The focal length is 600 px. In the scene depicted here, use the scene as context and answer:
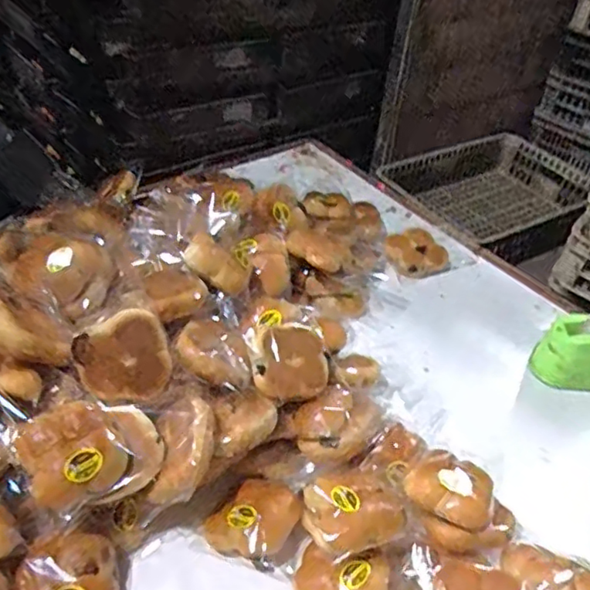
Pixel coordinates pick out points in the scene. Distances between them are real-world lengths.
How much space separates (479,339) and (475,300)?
0.102 m

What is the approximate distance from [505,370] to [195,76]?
0.898 meters

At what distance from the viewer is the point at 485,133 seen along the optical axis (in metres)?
1.770

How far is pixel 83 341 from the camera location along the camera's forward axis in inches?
28.65

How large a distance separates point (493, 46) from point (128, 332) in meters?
1.371

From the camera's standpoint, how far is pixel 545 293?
4.499ft

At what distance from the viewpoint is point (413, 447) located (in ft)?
2.740

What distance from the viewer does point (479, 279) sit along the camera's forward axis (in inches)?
45.92

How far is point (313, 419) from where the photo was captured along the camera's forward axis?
781mm

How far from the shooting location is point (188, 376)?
30.19 inches

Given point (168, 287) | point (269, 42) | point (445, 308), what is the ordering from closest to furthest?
1. point (168, 287)
2. point (445, 308)
3. point (269, 42)

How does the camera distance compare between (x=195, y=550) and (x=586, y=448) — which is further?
(x=586, y=448)

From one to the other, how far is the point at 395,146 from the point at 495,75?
0.352 meters

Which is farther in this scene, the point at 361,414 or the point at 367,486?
the point at 361,414

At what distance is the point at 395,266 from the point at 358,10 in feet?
2.328

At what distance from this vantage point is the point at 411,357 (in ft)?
3.276

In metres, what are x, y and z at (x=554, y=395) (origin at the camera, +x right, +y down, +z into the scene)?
(0.419, 0.163, 0.965)

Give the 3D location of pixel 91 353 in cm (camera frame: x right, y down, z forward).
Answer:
(-24.8, 7.1, 72.9)

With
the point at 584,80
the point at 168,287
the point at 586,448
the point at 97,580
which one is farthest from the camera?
the point at 584,80

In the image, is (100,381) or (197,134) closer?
(100,381)

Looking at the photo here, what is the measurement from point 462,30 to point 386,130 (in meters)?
0.311

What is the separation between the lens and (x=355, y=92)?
1.563m

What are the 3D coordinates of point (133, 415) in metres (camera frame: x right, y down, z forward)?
(-0.187, 0.139, 0.693)
